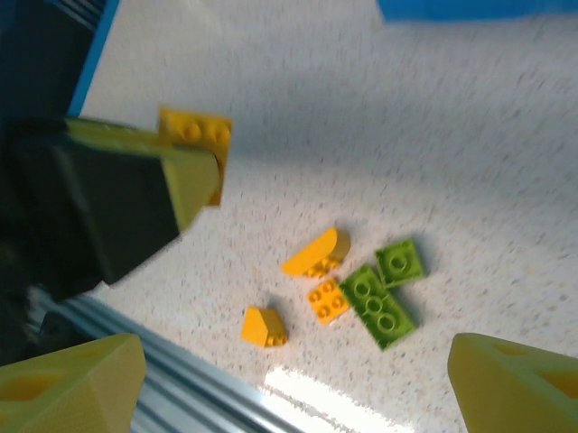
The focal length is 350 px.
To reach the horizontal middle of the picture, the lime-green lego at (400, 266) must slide left.
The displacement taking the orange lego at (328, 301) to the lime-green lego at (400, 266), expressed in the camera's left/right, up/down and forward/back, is 5.4 cm right, 3.5 cm up and 3.2 cm back.
